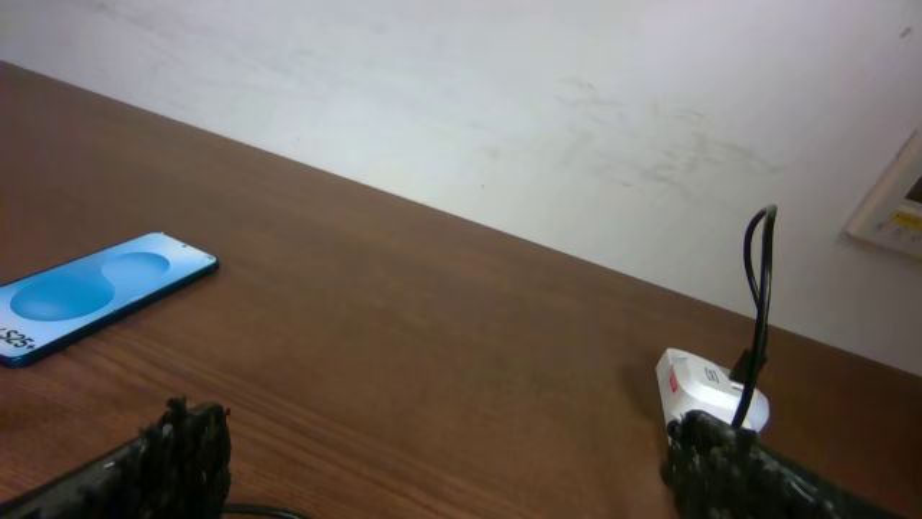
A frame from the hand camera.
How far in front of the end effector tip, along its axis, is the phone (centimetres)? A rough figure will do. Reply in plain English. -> 21 cm more.
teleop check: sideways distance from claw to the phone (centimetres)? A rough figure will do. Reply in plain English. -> Maybe 27 cm left.
